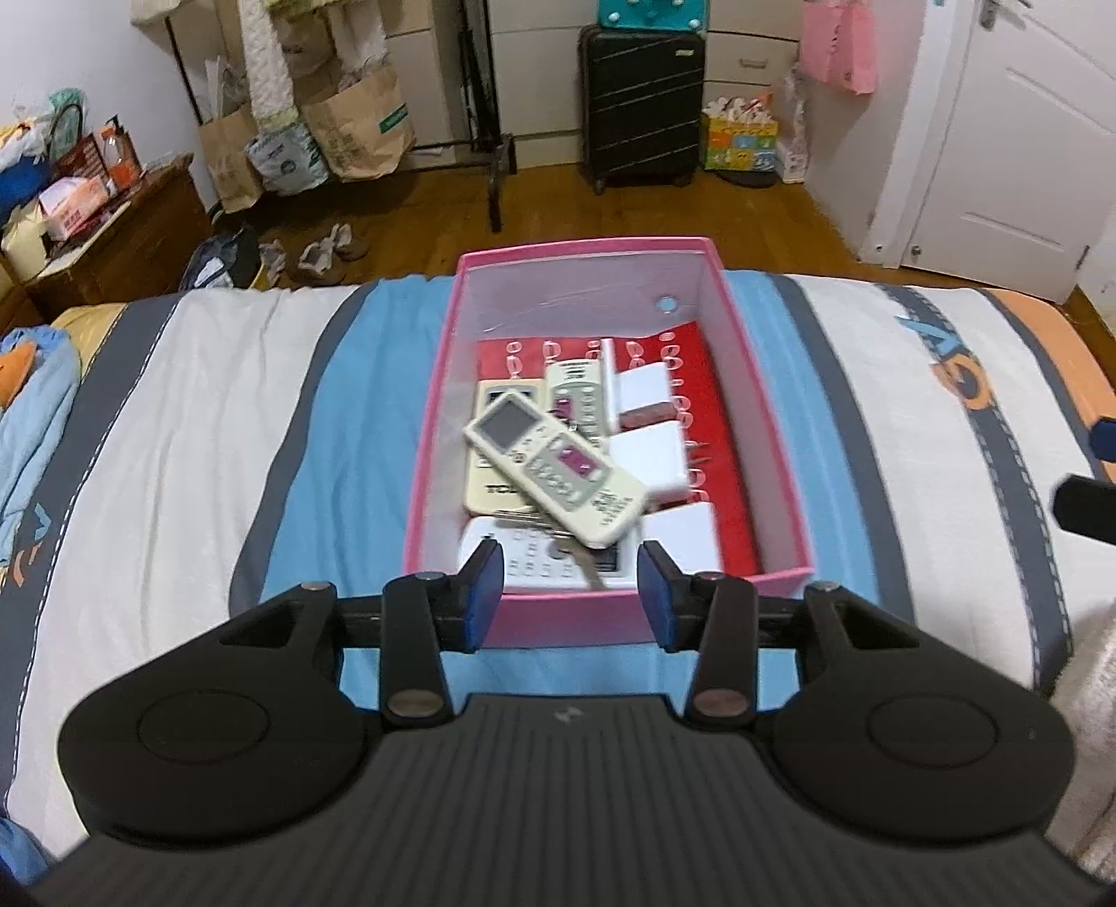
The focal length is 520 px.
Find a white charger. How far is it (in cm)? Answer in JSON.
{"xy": [653, 451], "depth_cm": 35.2}
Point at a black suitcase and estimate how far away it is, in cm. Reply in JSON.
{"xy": [641, 80], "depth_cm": 122.6}
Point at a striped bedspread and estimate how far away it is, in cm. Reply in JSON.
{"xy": [234, 458], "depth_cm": 42.4}
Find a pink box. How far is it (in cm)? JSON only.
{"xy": [583, 288], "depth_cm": 44.0}
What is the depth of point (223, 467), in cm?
41.6
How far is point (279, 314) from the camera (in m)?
0.557
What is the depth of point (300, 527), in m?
0.379
